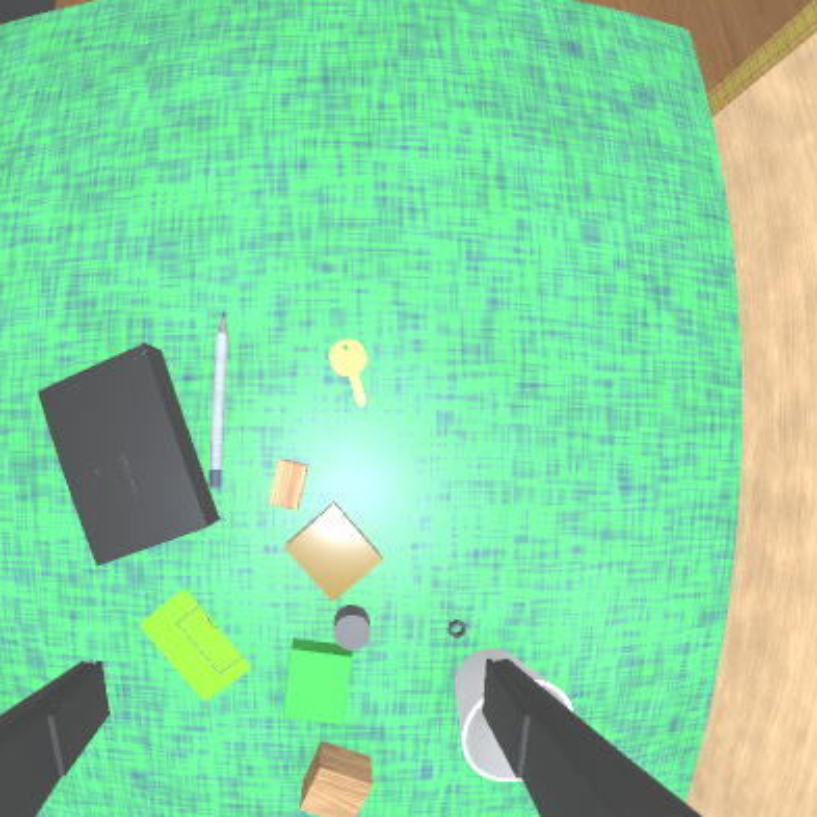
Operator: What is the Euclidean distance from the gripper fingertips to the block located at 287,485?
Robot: 30.8 cm
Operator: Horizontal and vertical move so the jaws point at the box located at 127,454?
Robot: left 13.6 cm, then up 4.6 cm
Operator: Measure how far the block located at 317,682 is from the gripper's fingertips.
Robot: 31.8 cm
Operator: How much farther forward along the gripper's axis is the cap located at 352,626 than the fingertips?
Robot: 28.9 cm
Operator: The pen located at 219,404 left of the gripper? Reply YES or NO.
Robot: YES
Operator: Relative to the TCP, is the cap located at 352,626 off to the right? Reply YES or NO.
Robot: YES
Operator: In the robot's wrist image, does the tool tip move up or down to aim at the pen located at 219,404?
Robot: up
